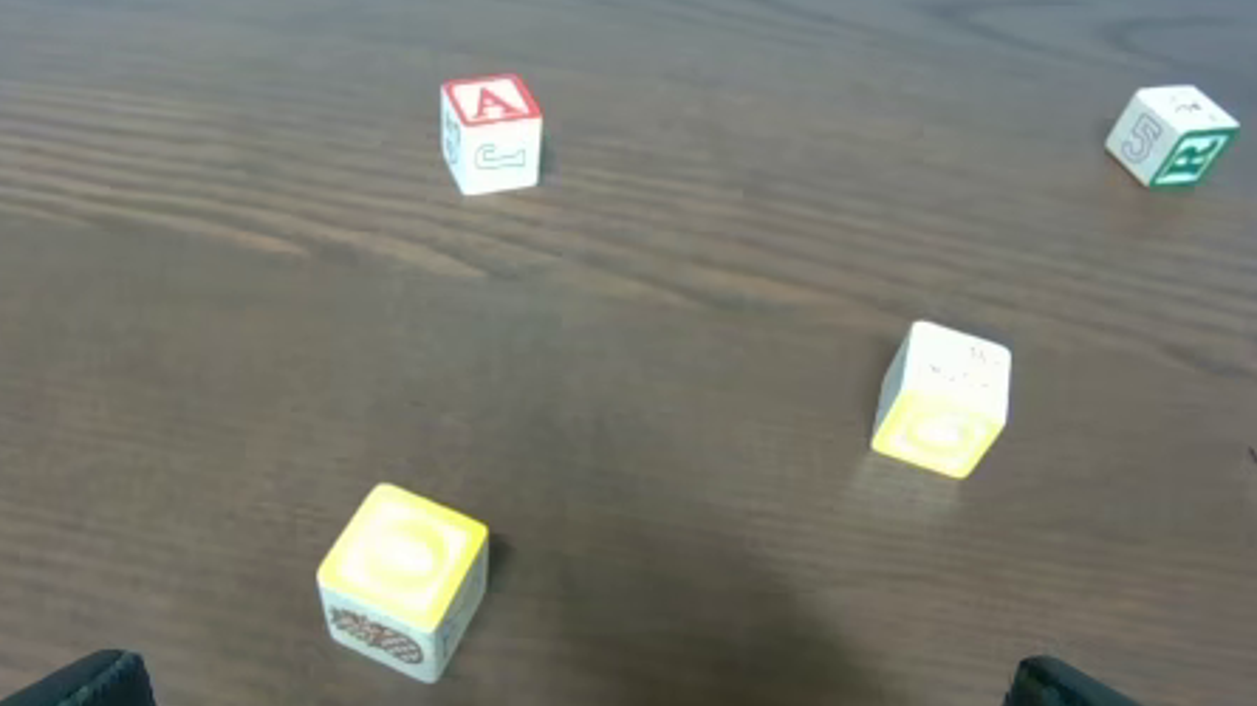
(1) How far away does the yellow block at pixel (402, 557) sit from the point where this was shot?
a. 0.41 m
b. 0.21 m
c. 0.11 m
Solution: b.
(2) Confirm or deny: the yellow block at pixel (402, 557) is wider than 0.07 m.
a. Yes
b. No
Solution: b.
